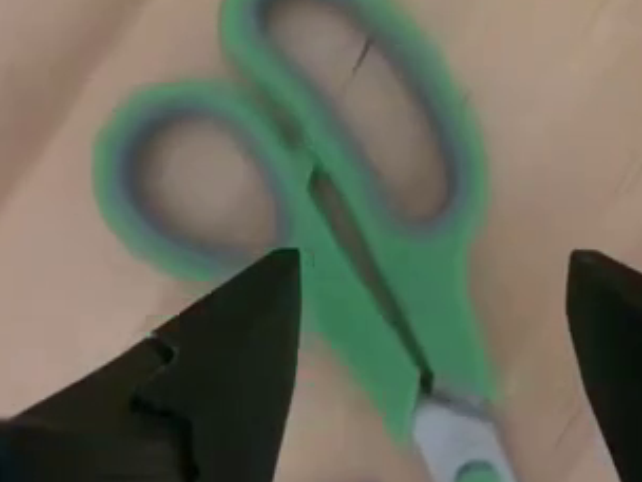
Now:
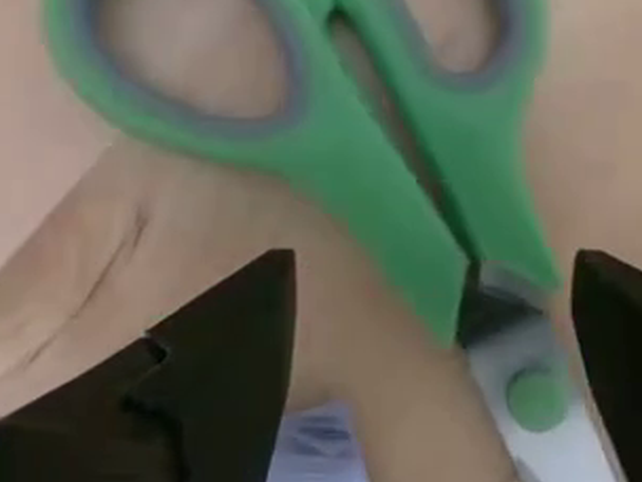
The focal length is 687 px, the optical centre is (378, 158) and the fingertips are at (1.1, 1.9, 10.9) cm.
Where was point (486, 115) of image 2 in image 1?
[442, 255]
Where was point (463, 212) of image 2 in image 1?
[418, 339]
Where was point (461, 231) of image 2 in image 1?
[417, 352]
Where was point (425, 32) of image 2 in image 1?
[390, 186]
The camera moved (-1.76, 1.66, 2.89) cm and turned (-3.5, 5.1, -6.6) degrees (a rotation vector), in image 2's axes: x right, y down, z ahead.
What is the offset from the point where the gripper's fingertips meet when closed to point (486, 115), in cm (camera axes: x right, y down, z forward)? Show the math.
Match in image 1: (442, 255)
Lens distortion: small
Without the rotation = (442, 255) rotated by (3.5, -5.1, 6.6) degrees = (372, 215)
Parallax in x = 372 − 486 = -114 px
Pixels from centre = 372 − 378 = -6 px
Depth = (focal length × move right − pixels from centre × move ahead) / parallax = (687 × (-1.76) − (-6) × 2.89) / (-114) = (-1209.12 − (-17.34)) / (-114) = -1191.78 / (-114) = 10.5 cm
Right of the camera = (x − centre x) × depth / focal length = (486 − 378) × 10.5 / 687 = 1.7 cm
Down from the camera = (y − centre y) × depth / focal length = (115 − 158) × 10.5 / 687 = -0.7 cm
Offset = (right, down, depth) − fingertips = (1.7, -0.7, 10.5) − (1.1, 1.9, 10.9) = (0.6, -2.6, -0.4) cm
Between the fingers? no
